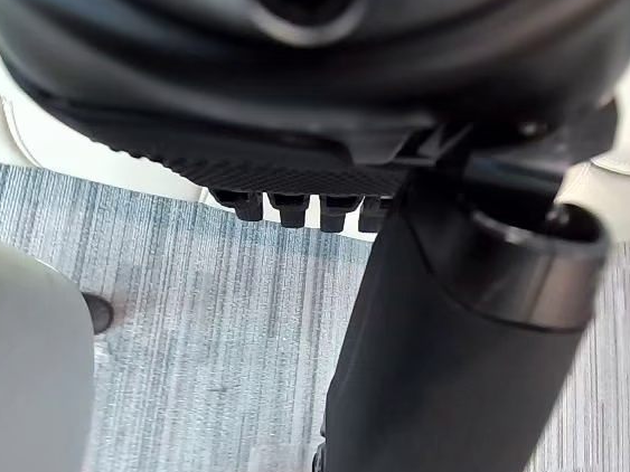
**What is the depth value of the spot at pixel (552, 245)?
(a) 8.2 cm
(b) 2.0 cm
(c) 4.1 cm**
c

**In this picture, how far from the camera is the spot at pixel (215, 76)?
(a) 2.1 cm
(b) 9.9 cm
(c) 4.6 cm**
c

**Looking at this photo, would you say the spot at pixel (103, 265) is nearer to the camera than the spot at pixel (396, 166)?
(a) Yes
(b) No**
b

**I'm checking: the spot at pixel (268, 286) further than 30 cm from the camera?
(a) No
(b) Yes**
b

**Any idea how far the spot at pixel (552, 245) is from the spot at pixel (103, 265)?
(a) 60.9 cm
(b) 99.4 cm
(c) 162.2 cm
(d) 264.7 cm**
a

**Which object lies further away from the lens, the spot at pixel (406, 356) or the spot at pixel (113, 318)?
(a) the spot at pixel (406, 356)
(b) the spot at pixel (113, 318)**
b

